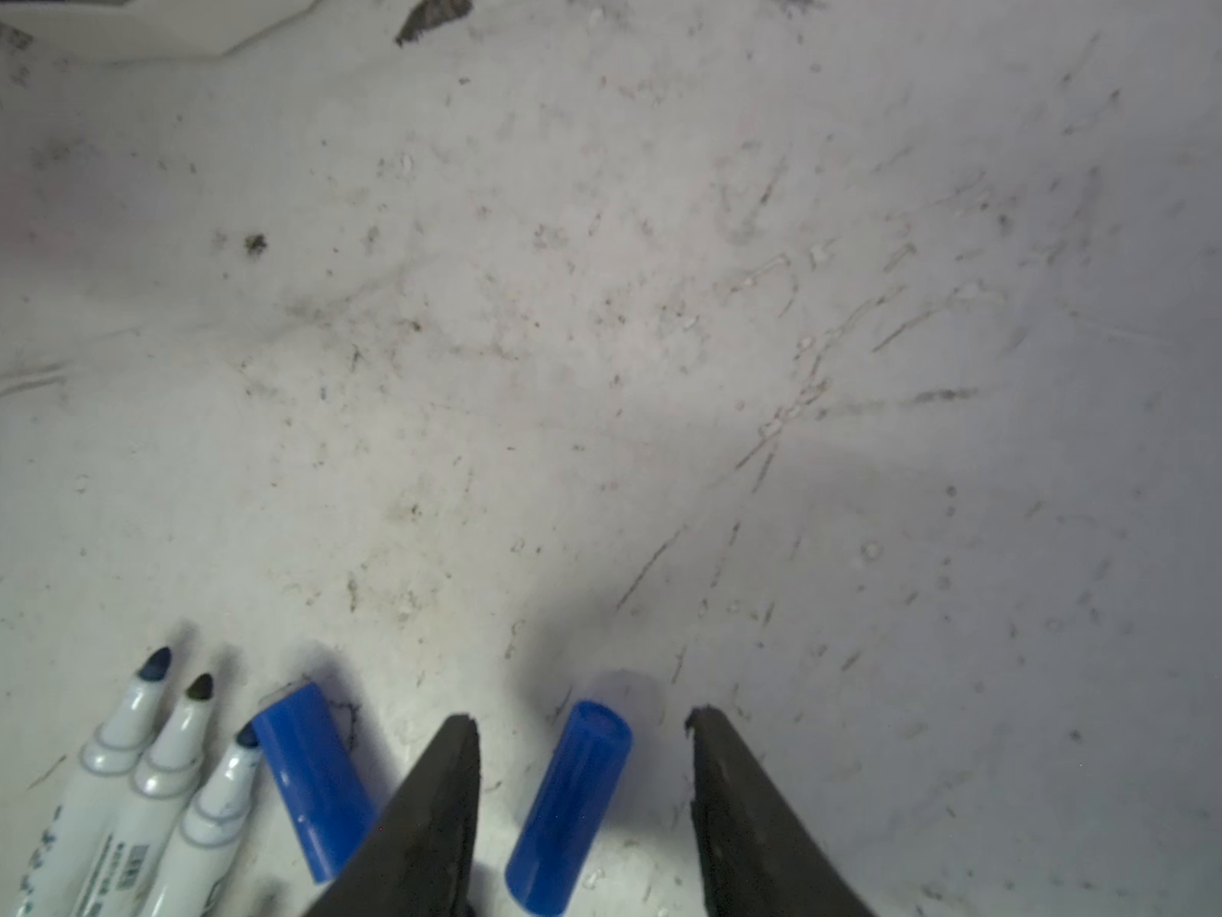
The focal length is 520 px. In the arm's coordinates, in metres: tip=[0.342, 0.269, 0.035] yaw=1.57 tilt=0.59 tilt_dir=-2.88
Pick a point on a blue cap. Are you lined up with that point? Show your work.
Blue cap: at (569, 801)
Spot straight below the gripper: (579, 720)
Gap right in the image ≈ -0.001 m
Gap up in the image ≈ -0.014 m
Image right, in the arm's axes = (cos(yaw), sin(yaw)) = (cos(1.57), sin(1.57)) = (0.001, 1.000)
Image up, in the arm's axes = (-sin(yaw), cos(yaw)) = (-1.000, 0.001)
Move = gap right × image right + gap up × image up = -0.001 × (0.001, 1.000) + (-0.014) × (-1.000, 0.001) = (0.014, -0.001) m
New position = tip + move = (0.342, 0.269) + (0.014, -0.001) = (0.356, 0.268) m
Length of the move = √(0.014² + (-0.001)²) = 0.014 m
Lined up (within 0.02 m)? 0.014 < 0.02, so yes
